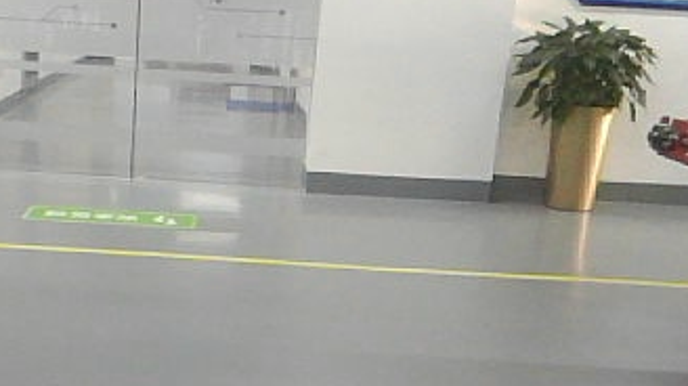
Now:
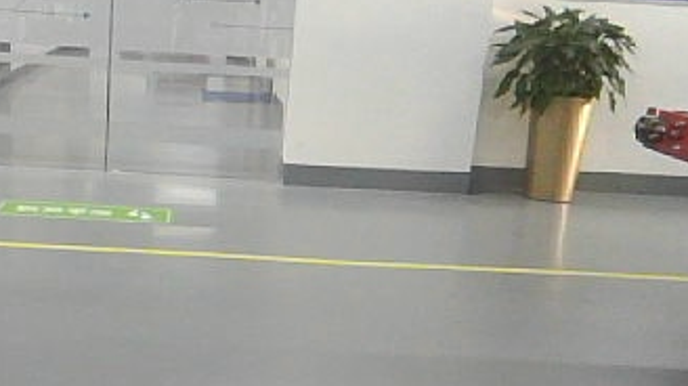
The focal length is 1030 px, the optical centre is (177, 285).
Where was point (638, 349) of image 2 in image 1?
[654, 353]
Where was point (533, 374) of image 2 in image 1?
[550, 376]
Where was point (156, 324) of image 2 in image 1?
[181, 324]
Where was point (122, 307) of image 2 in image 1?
[148, 308]
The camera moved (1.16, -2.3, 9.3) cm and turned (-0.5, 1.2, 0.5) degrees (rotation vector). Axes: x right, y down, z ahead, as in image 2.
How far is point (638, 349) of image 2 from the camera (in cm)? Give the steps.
Match in image 1: (654, 353)
Lens distortion: small
With the camera's turn undone = (654, 353) rotated by (0.5, -1.2, -0.5) degrees = (628, 339)
Disparity in x = 628 - 638 = -10 px
Pixels from centre = 628 - 177 = 451 px
Depth = (focal length · move right - pixels from centre · move ahead) / disparity = (1030 · 1.16 - 451 · 9.3) / (-10) = (1194.8 - 4194.3) / (-10) = -2999.5 / (-10) = 299.9 cm
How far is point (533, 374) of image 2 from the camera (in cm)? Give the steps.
Match in image 1: (550, 376)
Lens distortion: small
With the camera's turn undone = (550, 376) rotated by (0.5, -1.2, -0.5) degrees = (526, 363)
Disparity in y = 363 - 374 = -11 px
Pixels from centre = 363 - 285 = 78 px
Depth = (focal length · move down - pixels from centre · move ahead) / disparity = (1030 · (-2.3) - 78 · 9.3) / (-11) = (-2369 - 725.4) / (-11) = -3094.4 / (-11) = 281.3 cm
